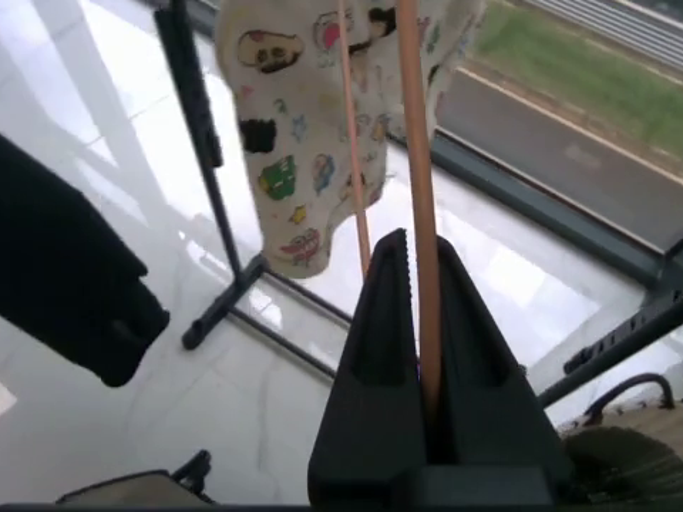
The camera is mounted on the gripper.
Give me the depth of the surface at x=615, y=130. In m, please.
I'd say 1.21 m.
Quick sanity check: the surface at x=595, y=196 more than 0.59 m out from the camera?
yep
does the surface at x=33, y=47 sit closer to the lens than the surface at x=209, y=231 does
nope
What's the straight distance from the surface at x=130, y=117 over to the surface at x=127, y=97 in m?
That's roughly 0.10 m.
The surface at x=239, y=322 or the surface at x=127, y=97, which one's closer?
The surface at x=239, y=322 is closer to the camera.
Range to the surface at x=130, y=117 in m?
Estimated at 1.50 m.
